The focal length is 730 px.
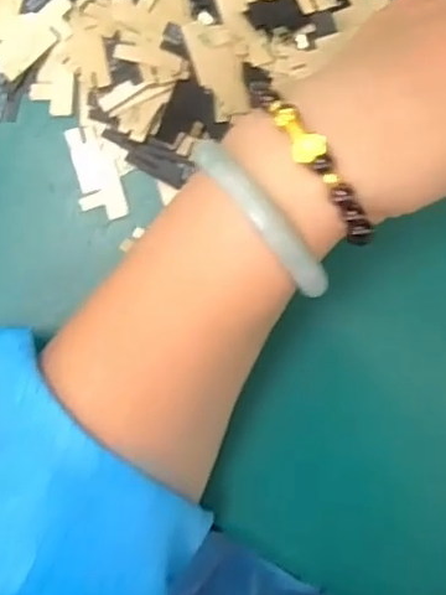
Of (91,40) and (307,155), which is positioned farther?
(91,40)

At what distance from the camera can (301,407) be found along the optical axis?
29.7 centimetres

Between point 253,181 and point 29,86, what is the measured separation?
0.140 meters

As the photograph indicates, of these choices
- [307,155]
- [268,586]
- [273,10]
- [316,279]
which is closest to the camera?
[307,155]

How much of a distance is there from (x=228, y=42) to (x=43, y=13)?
0.265 ft

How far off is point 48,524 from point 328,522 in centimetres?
11.1

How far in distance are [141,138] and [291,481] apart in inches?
5.70

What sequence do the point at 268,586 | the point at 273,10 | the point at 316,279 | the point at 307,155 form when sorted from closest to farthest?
the point at 307,155
the point at 316,279
the point at 273,10
the point at 268,586

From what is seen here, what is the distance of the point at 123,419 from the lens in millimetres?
237

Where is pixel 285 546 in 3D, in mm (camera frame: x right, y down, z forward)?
(23, 88, 297)

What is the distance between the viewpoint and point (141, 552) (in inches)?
9.61

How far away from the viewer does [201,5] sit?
0.949 ft

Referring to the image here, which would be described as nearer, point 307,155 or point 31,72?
point 307,155

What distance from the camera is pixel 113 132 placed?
29.4cm

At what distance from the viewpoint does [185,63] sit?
284mm

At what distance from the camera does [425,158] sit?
0.698ft

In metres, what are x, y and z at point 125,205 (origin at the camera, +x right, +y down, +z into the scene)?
(-0.040, -0.039, 0.297)

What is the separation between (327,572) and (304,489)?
0.029m

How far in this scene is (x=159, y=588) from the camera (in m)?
0.253

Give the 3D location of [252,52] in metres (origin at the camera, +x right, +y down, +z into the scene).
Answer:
(0.012, -0.101, 0.288)

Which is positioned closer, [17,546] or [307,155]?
[307,155]

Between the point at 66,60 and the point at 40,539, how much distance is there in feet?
0.578

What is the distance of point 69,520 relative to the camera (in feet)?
0.779
